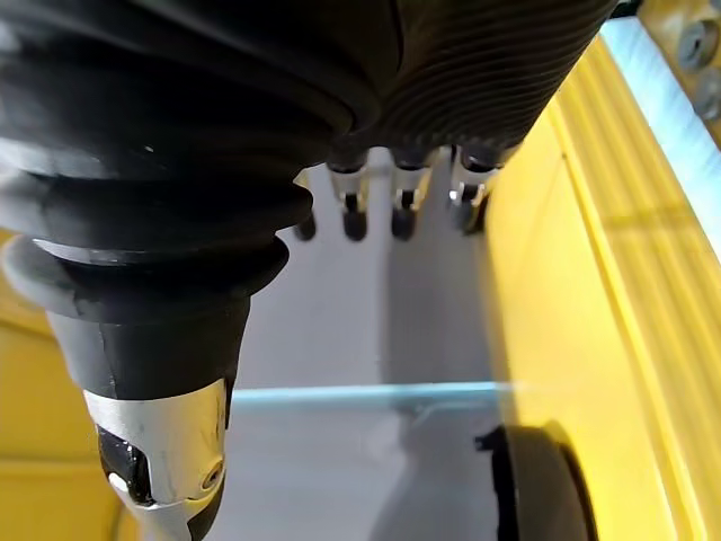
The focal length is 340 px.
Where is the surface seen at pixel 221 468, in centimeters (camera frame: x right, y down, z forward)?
(-3.7, 5.2, 9.6)

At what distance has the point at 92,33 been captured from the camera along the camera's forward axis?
0.037 metres

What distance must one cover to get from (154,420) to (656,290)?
262 millimetres

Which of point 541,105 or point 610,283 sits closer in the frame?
point 541,105

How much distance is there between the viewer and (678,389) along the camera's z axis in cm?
17.9

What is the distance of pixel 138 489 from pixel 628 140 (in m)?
0.356

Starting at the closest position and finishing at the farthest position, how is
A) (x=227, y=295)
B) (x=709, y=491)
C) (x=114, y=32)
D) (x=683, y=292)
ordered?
(x=114, y=32), (x=227, y=295), (x=709, y=491), (x=683, y=292)

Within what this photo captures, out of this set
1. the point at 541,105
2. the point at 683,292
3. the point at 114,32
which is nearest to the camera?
the point at 114,32

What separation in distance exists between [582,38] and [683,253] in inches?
9.08

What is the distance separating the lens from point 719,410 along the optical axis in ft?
0.572

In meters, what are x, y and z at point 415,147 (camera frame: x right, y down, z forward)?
(0.018, -0.039, 0.098)

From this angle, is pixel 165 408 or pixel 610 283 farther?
pixel 610 283

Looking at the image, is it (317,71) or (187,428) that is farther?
(187,428)

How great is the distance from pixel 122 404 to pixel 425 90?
0.092m

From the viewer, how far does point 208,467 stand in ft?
0.292

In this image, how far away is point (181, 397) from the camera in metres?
0.074

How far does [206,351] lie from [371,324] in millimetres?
587

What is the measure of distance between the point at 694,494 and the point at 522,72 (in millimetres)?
212

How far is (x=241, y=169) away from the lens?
5.7cm

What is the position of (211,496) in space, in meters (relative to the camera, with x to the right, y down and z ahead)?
(-0.039, 0.059, 0.094)

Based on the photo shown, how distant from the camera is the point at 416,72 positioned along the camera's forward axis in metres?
0.069

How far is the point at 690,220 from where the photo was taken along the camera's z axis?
0.237m

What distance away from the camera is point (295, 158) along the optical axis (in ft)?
0.209
